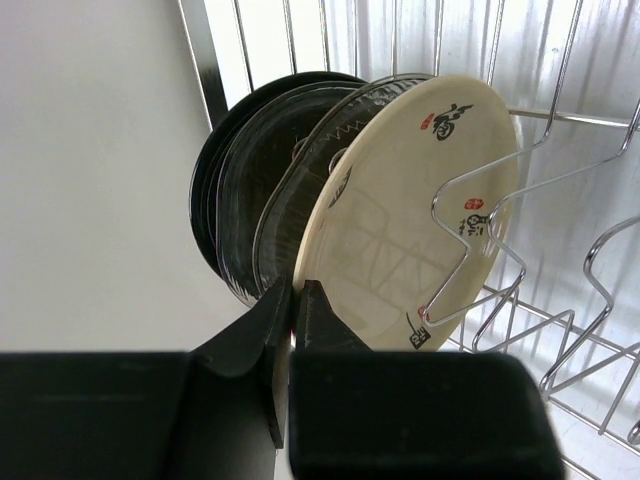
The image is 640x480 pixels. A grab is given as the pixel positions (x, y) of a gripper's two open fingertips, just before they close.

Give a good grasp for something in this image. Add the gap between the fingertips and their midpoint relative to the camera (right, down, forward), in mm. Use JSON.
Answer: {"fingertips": [[543, 344], [585, 371]], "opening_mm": 26, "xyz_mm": [157, 71, 243]}

